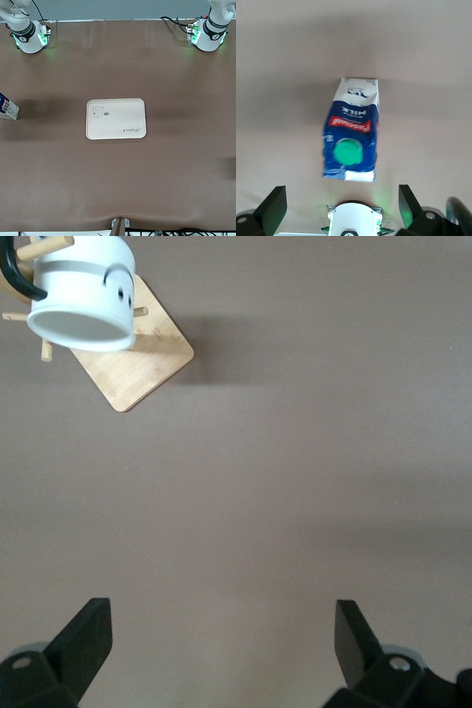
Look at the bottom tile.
L/R offset to the cup at (80, 295) from the tips (mm)?
left 129
What's the approach-axis offset to the cup at (80, 295) from the fingertips (mm)? Leave out the unit.
169
Which direction, up or down in its own view, must the hand go to point right at the cup at (80, 295)?
up
